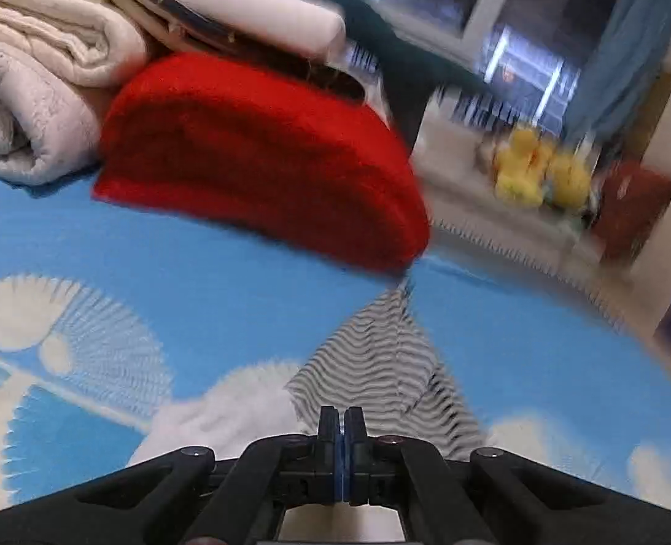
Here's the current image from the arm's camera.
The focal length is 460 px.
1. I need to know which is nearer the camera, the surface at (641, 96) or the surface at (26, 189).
surface at (26, 189)
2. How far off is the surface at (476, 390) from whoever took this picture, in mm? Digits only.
605
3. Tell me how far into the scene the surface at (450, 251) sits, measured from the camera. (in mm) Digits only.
1068
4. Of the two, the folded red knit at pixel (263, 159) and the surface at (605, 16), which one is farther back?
surface at (605, 16)
